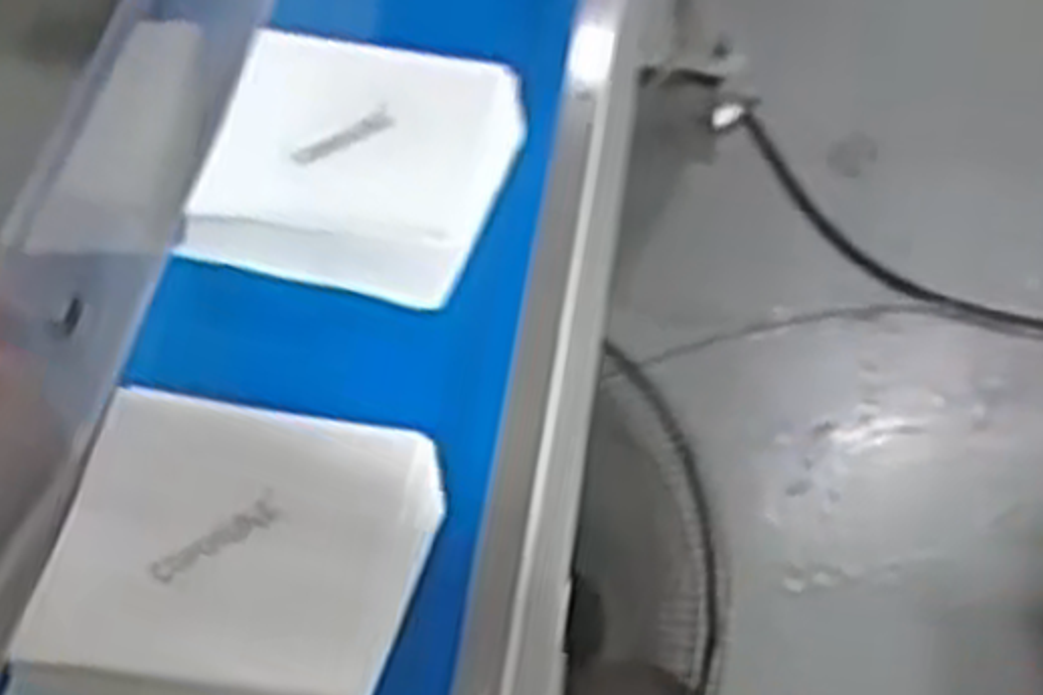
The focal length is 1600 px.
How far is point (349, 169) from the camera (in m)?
0.679
